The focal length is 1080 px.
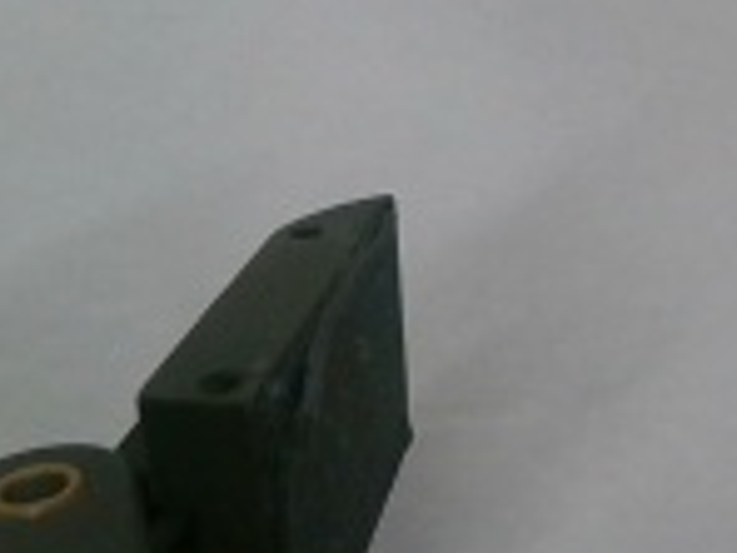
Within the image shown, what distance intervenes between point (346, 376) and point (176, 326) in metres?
0.059

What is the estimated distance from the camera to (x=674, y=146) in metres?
0.167

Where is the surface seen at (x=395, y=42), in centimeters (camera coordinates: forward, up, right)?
(16.5, 3.5, 0.5)

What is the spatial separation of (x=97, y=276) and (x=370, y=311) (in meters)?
0.057

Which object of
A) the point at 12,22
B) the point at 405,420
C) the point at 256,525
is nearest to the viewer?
the point at 256,525

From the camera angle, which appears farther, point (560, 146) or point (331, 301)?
point (560, 146)

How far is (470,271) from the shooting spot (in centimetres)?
15.1

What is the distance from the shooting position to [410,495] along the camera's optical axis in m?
0.137

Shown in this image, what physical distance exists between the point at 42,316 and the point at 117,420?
16 millimetres

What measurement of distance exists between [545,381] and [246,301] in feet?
0.234

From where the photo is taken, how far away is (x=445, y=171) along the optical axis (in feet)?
0.517

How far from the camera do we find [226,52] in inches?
6.27

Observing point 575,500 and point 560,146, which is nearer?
point 575,500

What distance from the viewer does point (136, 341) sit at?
14.0cm

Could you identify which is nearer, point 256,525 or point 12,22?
point 256,525

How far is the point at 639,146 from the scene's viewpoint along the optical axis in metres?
0.166

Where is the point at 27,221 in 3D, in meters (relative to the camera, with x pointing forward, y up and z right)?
(0.144, 0.007, -0.040)

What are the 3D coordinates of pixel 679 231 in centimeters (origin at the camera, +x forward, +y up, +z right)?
(16.0, 0.7, 4.8)

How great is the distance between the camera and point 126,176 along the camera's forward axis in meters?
0.149

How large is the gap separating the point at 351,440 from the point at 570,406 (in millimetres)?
64

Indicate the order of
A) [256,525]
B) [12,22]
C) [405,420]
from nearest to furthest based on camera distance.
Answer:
[256,525]
[405,420]
[12,22]

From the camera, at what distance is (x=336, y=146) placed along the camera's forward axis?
0.512ft
